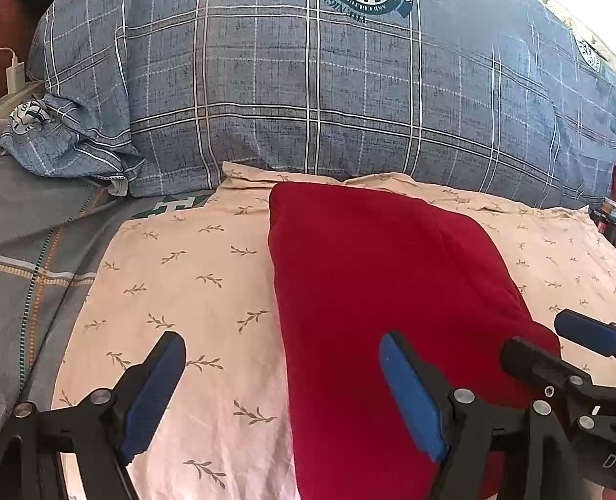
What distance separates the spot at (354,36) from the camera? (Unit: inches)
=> approximately 13.1 inches
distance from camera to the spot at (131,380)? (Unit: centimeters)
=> approximately 7.2 centimeters
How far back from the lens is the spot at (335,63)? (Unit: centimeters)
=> approximately 34.2 centimeters
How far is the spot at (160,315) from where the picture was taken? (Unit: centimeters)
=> approximately 21.4 centimeters
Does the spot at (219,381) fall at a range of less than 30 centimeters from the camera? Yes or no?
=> yes
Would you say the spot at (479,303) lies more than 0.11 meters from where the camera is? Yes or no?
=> yes
